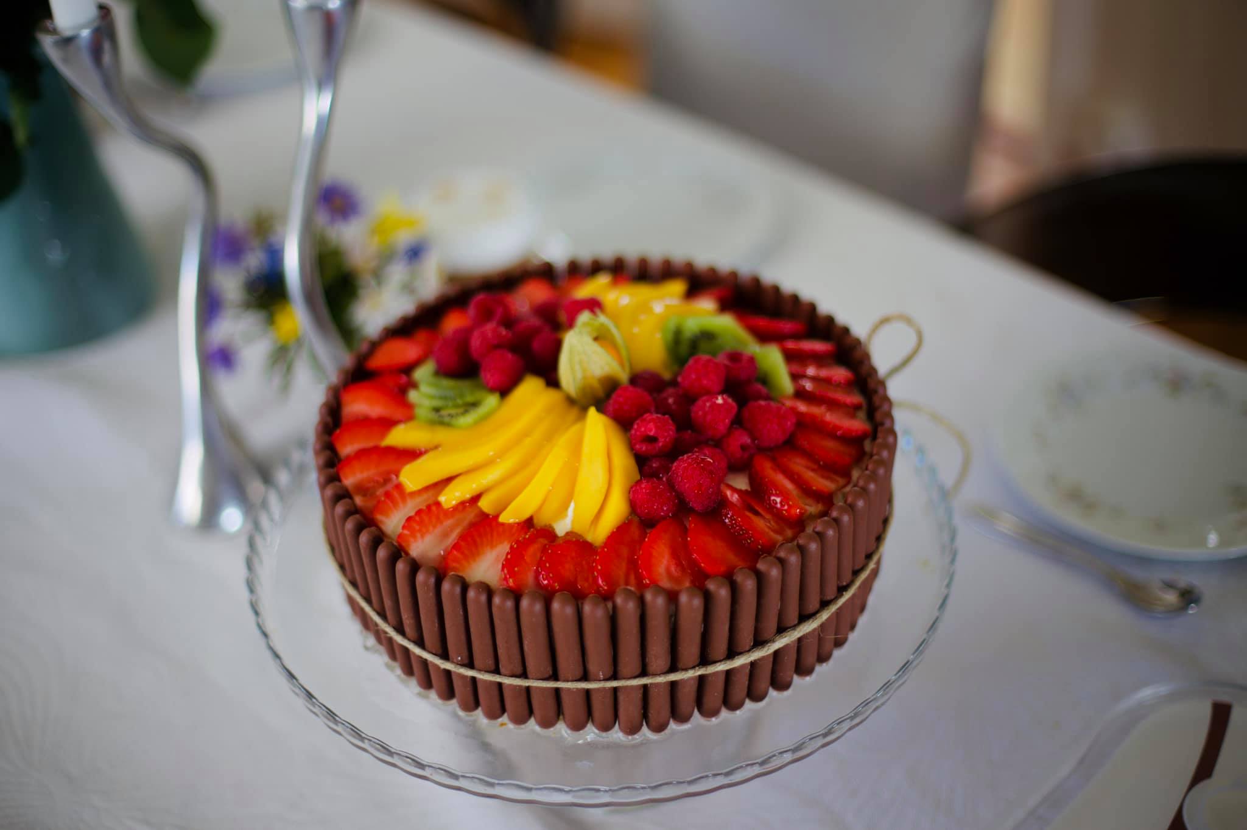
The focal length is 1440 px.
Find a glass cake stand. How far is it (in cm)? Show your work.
Location: (586, 754)
Endpoints: (287, 675), (916, 664)
Apparent size = sqrt((916 - 287)^2 + (675 - 664)^2) = 629 px
True size: about 27.7 cm
Distance = focal length * true size / apparent size = 1440 * 27.7 / 629 = 63.4 cm
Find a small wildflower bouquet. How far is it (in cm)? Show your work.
Location: (346, 268)
Endpoints: (209, 318), (425, 238)
Apparent size = sqrt((425 - 209)^2 + (318 - 238)^2) = 230 px
True size: about 13.6 cm
Distance = focal length * true size / apparent size = 1440 * 13.6 / 230 = 85.1 cm
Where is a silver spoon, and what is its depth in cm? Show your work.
Location: (1116, 577)
Endpoints: (972, 507), (1193, 610)
Apparent size = sqrt((1193 - 972)^2 + (610 - 507)^2) = 244 px
True size: about 11.7 cm
Distance = focal length * true size / apparent size = 1440 * 11.7 / 244 = 69.0 cm
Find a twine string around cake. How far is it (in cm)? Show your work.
Location: (625, 681)
Endpoints: (400, 645), (864, 581)
Apparent size = sqrt((864 - 400)^2 + (645 - 581)^2) = 468 px
True size: about 20.0 cm
Distance = focal length * true size / apparent size = 1440 * 20.0 / 468 = 61.5 cm
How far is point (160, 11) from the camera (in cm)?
82.0
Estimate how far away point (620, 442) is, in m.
0.633
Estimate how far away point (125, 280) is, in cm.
89.4
